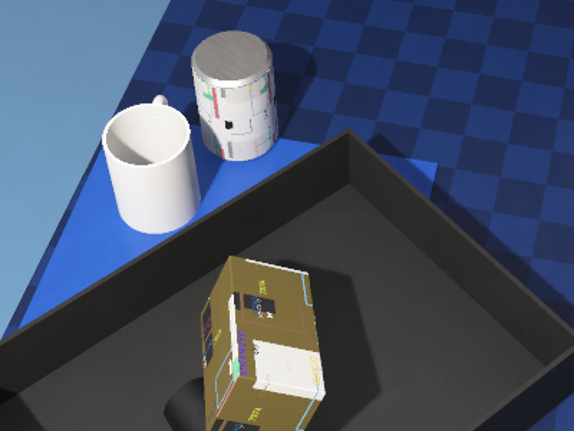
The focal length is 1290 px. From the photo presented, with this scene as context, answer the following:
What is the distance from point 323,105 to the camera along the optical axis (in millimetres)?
1300

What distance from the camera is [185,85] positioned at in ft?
4.353

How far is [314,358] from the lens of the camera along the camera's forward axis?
38.48 inches

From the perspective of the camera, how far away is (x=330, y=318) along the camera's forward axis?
1.133 metres

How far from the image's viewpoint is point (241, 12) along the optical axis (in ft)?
4.565

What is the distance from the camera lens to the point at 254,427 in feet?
3.188

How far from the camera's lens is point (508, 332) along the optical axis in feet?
3.651
